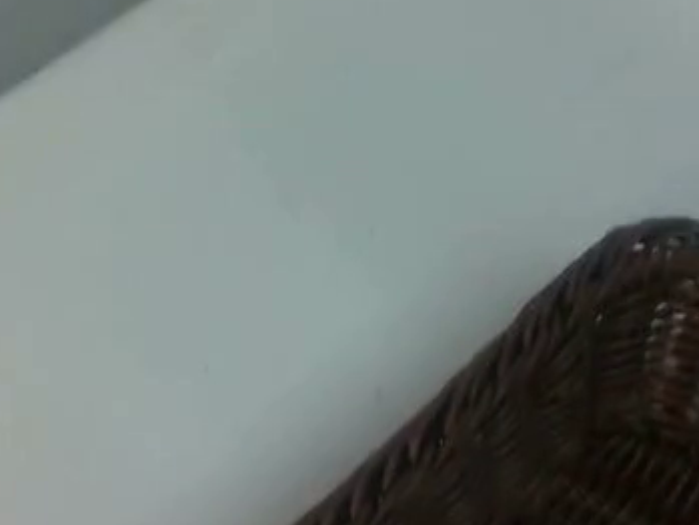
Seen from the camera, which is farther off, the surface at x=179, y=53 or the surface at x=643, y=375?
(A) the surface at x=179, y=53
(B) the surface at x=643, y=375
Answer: (A) the surface at x=179, y=53
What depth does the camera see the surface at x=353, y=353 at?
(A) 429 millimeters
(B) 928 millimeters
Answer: (A) 429 millimeters
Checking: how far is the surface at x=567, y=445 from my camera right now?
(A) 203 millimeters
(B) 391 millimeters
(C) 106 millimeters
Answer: (B) 391 millimeters
